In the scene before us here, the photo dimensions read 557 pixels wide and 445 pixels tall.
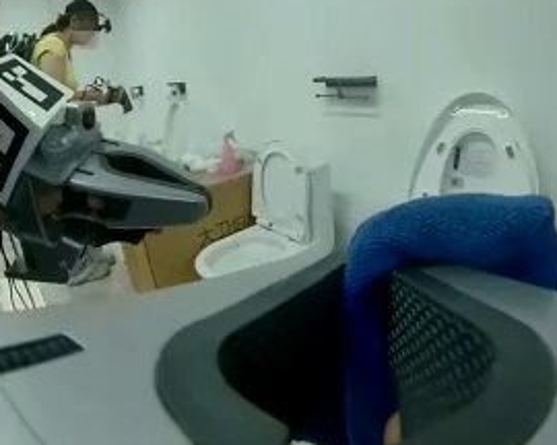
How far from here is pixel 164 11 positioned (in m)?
2.49

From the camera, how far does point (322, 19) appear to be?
1.25 meters

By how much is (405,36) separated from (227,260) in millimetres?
1227

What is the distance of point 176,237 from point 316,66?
3.326 ft

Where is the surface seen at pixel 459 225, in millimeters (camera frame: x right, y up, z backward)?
(55, -4, -89)

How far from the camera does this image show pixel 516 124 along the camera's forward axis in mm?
783

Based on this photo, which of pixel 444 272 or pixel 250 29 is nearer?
pixel 444 272

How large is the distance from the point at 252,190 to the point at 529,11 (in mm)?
1423

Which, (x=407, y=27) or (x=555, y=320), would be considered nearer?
(x=555, y=320)

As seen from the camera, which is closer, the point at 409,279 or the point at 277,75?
the point at 409,279

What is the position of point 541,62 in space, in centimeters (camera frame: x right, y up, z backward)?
(83.7, 45.8, -67.4)

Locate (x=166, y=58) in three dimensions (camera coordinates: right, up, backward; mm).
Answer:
(-1106, 1397, -2640)

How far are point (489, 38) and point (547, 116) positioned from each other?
1.139 ft

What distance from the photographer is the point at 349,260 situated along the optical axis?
4.11 inches

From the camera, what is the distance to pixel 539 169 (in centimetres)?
82.8

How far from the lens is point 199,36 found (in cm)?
211.7

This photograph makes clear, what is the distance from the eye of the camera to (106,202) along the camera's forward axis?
24.7 centimetres

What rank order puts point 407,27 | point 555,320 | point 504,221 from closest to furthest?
point 555,320
point 504,221
point 407,27

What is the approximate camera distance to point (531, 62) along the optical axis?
699mm

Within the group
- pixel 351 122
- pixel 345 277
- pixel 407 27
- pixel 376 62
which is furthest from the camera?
pixel 351 122

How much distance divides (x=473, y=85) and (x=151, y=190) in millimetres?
1092

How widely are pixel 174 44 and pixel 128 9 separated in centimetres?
154.2

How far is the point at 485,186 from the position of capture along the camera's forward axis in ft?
2.96
